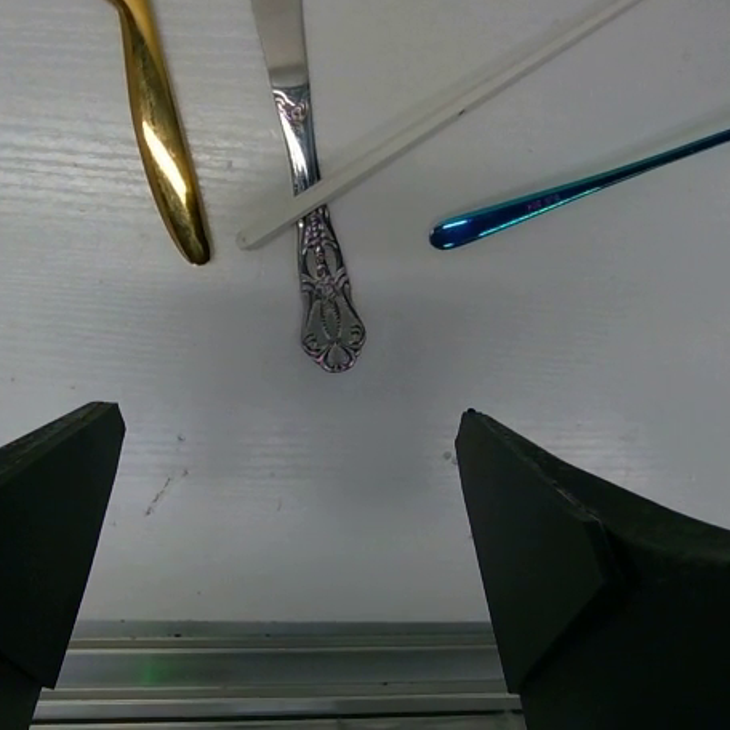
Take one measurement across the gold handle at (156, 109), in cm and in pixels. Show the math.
Real span ≈ 1.6 cm
Edges: (133, 116), (174, 104)
Apparent span = √((174 - 133)² + (116 - 104)²) = 43 px
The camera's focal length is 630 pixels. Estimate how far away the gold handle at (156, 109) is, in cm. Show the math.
Distance from the camera = focal length × real span / apparent span = 630 × 1.6 / 43 = 23.4 cm
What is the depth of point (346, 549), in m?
0.28
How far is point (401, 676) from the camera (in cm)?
30.5
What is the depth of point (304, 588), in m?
0.29
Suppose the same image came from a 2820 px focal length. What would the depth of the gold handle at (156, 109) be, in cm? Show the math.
Distance from the camera = focal length × real span / apparent span = 2820 × 1.6 / 43 = 104.9 cm
